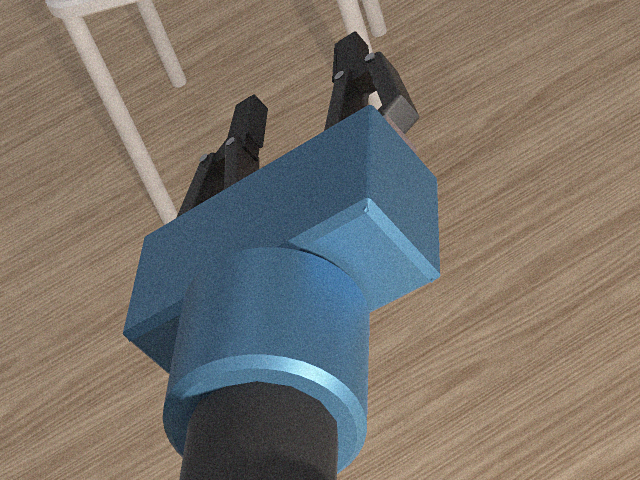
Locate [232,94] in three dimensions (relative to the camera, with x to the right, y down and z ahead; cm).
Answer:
(-15.7, -26.1, 233.4)

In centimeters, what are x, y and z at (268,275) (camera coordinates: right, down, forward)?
(-1.7, 1.1, 42.2)

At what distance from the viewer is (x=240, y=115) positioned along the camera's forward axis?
1.861 feet

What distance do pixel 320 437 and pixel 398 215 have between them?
0.279 ft

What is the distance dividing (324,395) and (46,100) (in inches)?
85.21

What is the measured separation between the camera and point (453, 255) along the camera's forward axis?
6.285 ft

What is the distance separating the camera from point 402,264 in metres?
0.438

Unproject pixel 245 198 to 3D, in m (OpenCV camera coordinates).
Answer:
(-0.027, -0.015, 0.477)

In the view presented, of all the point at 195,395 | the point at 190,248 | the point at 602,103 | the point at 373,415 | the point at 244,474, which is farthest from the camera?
the point at 602,103

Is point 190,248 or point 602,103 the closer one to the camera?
point 190,248

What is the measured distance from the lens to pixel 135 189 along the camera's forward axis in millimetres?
2220

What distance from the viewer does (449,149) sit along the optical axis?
6.819 ft

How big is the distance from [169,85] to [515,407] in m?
1.018

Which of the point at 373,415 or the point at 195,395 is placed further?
the point at 373,415

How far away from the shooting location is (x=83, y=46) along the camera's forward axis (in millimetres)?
1860

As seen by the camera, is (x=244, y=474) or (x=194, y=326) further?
(x=194, y=326)

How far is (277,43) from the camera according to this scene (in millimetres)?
2406

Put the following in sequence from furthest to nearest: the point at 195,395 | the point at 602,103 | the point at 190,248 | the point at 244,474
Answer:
the point at 602,103
the point at 190,248
the point at 195,395
the point at 244,474

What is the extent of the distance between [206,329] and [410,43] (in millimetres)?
1934

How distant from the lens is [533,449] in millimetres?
1646

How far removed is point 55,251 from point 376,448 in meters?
0.730

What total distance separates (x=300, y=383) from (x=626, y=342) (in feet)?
4.562

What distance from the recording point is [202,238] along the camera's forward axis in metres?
0.478
